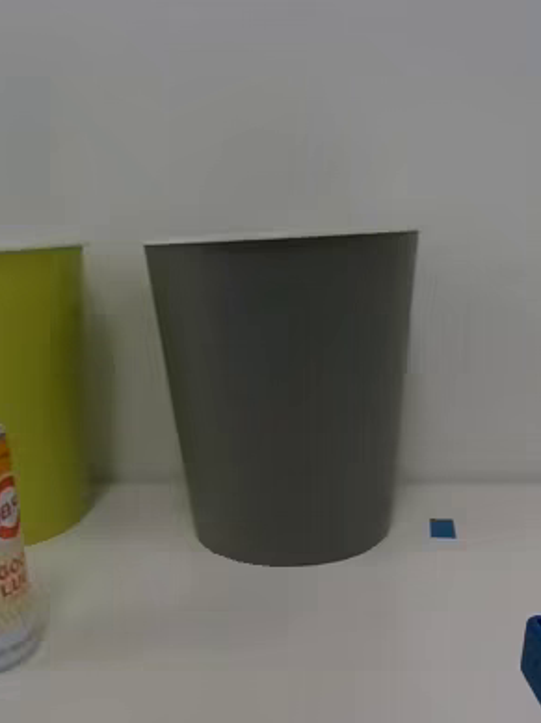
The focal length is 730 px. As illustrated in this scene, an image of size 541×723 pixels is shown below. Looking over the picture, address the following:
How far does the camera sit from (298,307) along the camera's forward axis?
45.9 centimetres

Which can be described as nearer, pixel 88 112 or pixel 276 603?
pixel 276 603

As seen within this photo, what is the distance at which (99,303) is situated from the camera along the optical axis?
0.678 m

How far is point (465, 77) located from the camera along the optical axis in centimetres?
60.0

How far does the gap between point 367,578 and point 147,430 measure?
0.971ft

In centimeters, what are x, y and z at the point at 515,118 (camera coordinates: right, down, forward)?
(19.5, -19.2, 60.2)

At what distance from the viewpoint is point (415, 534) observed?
0.555 metres

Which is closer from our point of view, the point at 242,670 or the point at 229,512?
the point at 242,670

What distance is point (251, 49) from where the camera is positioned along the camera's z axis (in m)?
0.613

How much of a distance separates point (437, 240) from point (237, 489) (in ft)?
0.923

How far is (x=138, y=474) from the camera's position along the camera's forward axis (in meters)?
0.712

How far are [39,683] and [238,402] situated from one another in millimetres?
209

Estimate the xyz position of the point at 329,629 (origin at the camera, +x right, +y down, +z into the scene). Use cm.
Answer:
(3.6, 16.0, 42.3)

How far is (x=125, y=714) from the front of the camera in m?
0.349

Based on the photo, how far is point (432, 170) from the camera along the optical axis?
619 millimetres

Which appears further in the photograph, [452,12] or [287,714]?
[452,12]

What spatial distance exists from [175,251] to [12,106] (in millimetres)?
279

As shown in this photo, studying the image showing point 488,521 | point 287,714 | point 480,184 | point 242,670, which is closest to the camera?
point 287,714

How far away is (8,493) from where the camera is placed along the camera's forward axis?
1.267ft

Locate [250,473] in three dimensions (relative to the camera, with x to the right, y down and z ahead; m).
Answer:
(-0.014, 0.077, 0.496)

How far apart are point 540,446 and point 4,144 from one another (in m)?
0.545

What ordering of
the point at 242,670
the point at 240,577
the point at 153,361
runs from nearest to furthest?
the point at 242,670 → the point at 240,577 → the point at 153,361

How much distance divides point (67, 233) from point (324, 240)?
1.011 ft
